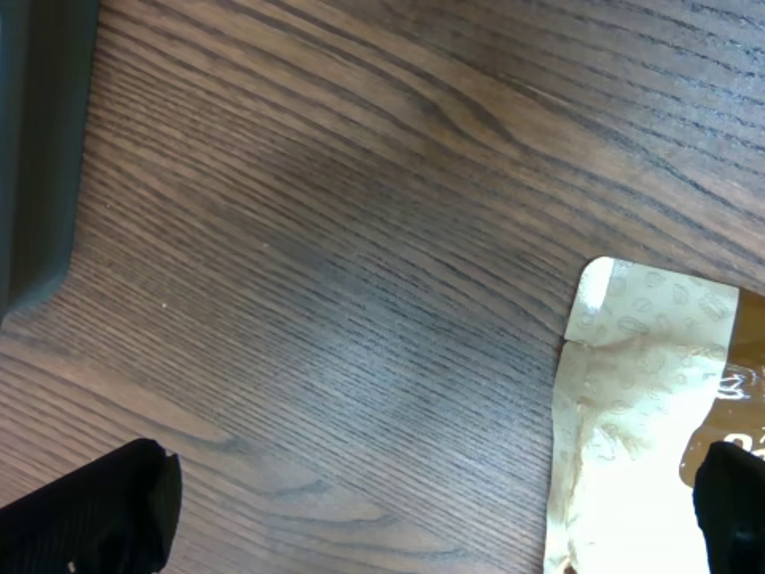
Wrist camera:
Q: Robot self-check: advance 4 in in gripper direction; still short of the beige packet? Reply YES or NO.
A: NO
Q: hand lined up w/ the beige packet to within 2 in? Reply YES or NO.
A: NO
